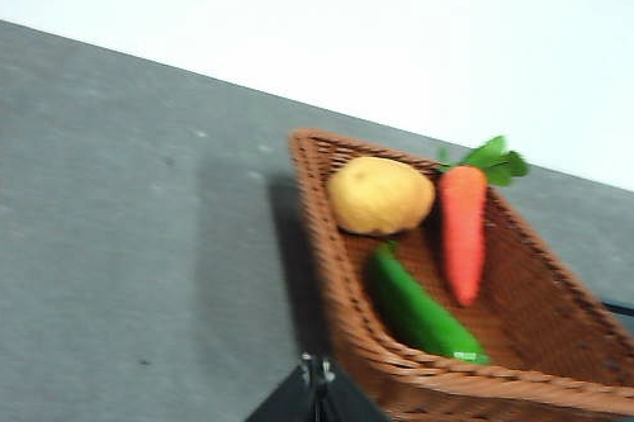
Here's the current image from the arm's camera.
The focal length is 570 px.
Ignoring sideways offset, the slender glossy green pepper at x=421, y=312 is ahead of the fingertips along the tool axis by 19.9 cm.
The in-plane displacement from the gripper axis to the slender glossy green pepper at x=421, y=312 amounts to 6.3 cm right and 7.9 cm down.
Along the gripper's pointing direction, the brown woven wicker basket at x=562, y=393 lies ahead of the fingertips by 12.6 cm.
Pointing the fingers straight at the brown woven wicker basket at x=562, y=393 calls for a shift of 11.9 cm right and 8.7 cm down.
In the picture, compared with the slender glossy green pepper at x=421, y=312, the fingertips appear lower.
